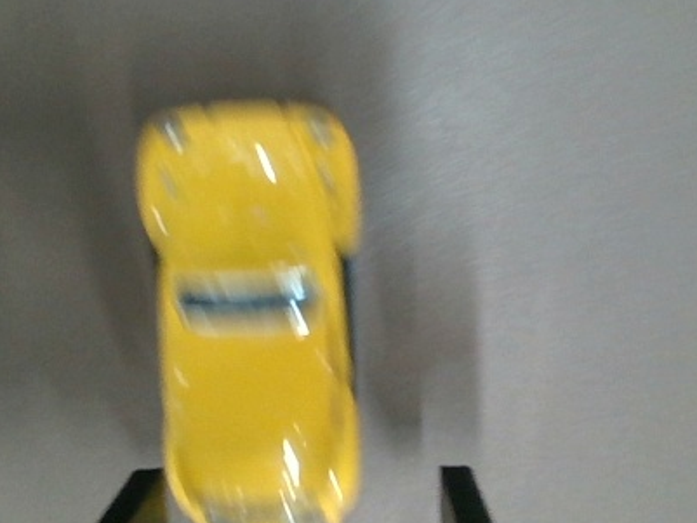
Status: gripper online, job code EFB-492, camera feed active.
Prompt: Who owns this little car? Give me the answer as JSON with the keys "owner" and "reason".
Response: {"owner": null, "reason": "The photo can't show who owns the car."}

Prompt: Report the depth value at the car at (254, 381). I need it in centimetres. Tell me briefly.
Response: That's 13.5 centimetres.

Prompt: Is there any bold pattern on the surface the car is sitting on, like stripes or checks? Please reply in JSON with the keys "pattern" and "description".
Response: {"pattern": "none", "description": "plain grey with soft shadows"}

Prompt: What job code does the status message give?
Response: EFB-492

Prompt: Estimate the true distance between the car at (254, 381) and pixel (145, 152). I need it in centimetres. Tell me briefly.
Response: Looks like 5.1 centimetres.

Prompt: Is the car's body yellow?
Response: Yes, it's yellow.

